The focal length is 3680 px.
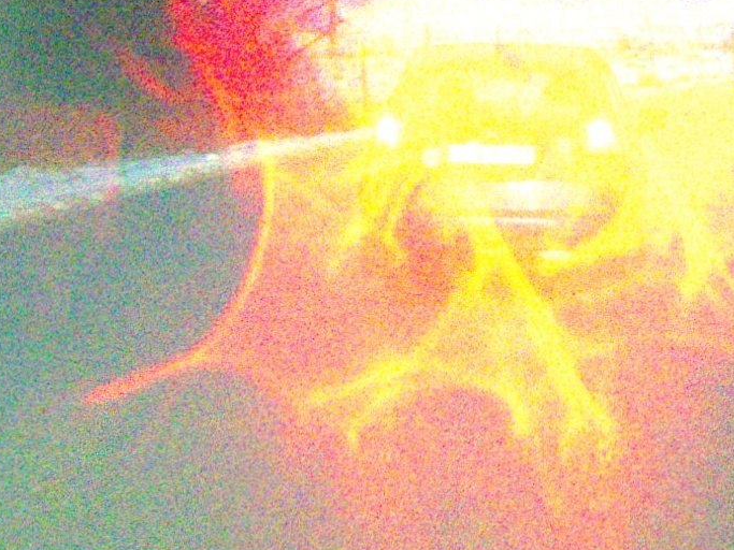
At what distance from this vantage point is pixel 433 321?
2156cm

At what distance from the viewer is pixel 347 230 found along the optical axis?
21.7 metres

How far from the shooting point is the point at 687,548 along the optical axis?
11.7 meters

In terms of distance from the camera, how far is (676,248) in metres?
21.5

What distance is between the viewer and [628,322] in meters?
21.2

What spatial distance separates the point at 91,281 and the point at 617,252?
3.21 m

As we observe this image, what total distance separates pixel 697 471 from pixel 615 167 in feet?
26.5

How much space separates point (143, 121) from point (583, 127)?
71.0 feet

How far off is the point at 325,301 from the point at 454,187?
3.32 ft

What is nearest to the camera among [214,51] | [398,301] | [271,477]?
[271,477]

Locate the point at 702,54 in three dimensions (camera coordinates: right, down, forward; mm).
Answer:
(1961, -1283, 21463)

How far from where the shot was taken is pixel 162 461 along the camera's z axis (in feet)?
44.7

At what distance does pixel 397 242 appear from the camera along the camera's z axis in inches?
854

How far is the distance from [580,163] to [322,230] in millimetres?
1573

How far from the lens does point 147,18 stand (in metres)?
43.0

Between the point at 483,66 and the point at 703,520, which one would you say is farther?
the point at 483,66

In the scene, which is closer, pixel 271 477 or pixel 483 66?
pixel 271 477

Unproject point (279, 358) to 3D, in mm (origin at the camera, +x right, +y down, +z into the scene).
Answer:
(-419, 400, 17780)

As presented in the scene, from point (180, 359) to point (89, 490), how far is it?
482 centimetres

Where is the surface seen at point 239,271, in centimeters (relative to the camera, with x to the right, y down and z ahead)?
(-75, -2, 2163)

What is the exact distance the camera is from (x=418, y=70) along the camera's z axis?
21706 mm

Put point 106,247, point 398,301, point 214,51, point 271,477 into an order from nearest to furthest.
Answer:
point 271,477
point 398,301
point 106,247
point 214,51

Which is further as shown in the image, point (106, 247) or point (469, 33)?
point (106, 247)
